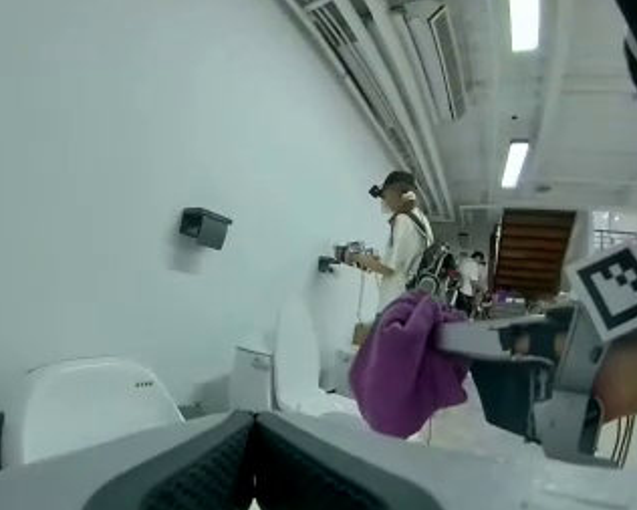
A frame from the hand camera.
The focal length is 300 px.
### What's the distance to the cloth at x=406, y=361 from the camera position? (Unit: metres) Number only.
0.273

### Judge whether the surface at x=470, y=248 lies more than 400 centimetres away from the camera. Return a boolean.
True

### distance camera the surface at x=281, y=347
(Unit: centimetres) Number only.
112.6

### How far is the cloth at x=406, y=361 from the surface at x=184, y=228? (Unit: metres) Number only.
1.004

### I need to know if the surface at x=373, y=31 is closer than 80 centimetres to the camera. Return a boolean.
False

